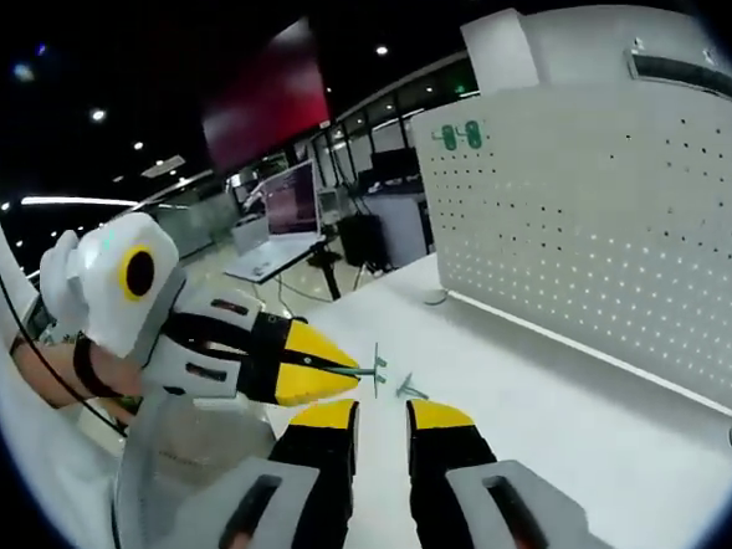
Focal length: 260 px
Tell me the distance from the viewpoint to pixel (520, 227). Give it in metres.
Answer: about 0.335 m
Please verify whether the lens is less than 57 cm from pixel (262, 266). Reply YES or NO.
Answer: NO
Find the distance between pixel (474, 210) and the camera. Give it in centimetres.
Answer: about 40.1 cm
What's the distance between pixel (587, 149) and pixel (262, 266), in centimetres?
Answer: about 78.0 cm
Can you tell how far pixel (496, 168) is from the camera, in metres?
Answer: about 0.327 m
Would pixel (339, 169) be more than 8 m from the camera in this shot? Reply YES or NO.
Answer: NO
